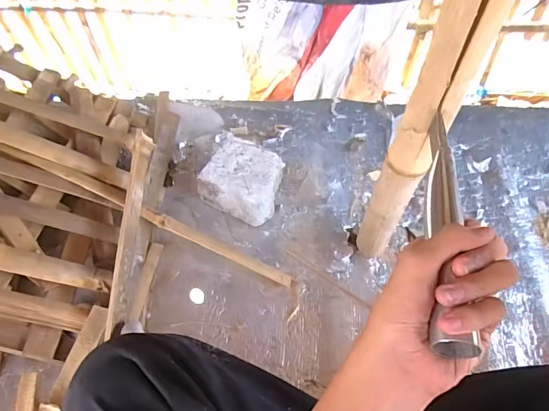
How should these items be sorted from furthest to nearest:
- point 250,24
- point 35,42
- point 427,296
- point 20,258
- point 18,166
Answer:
1. point 35,42
2. point 250,24
3. point 18,166
4. point 20,258
5. point 427,296

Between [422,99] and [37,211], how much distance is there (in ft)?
1.861

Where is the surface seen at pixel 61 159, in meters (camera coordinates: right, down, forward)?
(-0.353, -0.076, 0.670)

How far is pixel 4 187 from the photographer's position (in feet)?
2.122

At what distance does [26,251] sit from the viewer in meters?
0.573

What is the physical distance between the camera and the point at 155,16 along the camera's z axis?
143.8 centimetres

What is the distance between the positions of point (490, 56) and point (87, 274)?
152.0cm

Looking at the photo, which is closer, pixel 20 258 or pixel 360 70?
pixel 20 258

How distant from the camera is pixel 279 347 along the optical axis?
0.608 m

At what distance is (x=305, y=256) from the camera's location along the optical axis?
696 mm

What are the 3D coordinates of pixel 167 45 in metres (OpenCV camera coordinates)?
(-0.419, -0.624, 1.591)

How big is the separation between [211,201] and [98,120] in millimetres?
284

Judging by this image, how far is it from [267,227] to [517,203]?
1.468 feet

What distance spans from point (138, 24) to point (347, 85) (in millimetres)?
792

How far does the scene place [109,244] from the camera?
2.129 feet

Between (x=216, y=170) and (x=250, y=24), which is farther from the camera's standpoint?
(x=250, y=24)

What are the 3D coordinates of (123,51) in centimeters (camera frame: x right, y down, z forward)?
(-61.4, -62.3, 165.0)

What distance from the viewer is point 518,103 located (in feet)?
5.176

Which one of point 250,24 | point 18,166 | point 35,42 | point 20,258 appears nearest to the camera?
point 20,258

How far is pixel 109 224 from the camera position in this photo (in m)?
0.668

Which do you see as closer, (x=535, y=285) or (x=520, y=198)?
(x=535, y=285)

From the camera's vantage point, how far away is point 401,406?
0.290m

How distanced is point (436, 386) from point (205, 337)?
38.9 cm
